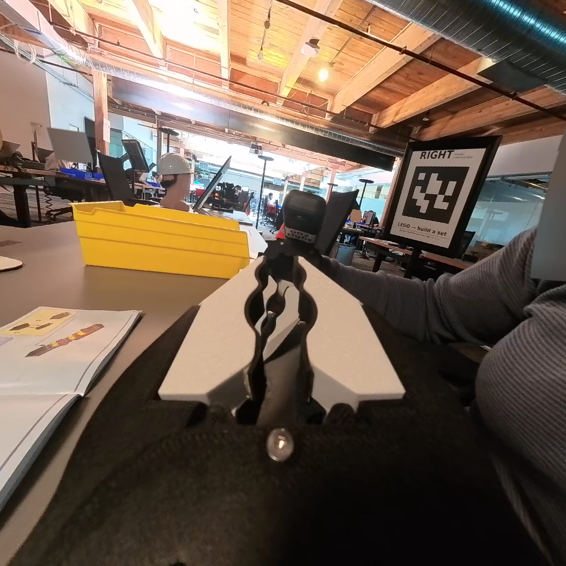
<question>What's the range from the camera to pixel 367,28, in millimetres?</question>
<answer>About 3262 millimetres</answer>
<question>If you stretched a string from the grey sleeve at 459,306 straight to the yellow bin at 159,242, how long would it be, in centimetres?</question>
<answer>About 49.6 centimetres</answer>
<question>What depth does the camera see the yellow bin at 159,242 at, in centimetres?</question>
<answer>About 42.3 centimetres</answer>
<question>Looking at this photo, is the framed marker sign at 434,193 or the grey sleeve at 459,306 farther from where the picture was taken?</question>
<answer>The framed marker sign</answer>
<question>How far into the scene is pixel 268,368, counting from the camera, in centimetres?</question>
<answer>About 24.6 centimetres</answer>
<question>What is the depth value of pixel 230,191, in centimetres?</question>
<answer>About 384.0 centimetres</answer>
